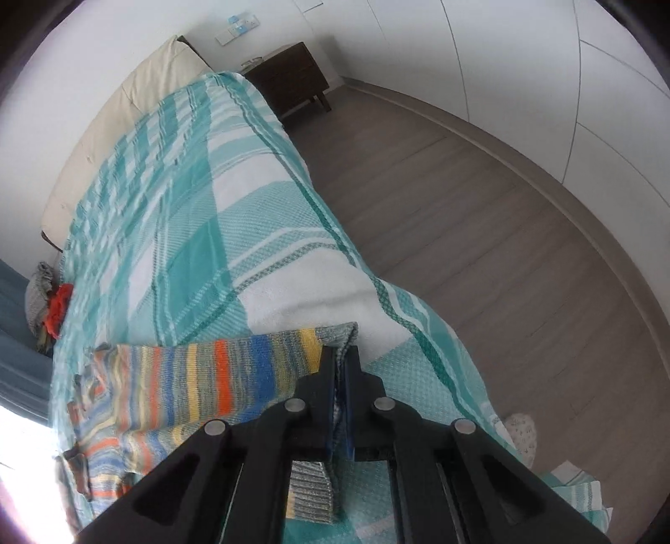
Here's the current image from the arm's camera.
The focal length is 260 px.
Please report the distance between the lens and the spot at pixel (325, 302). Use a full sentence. The camera depth at the spot at pixel (325, 302) is 128 millimetres.
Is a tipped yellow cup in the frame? No.
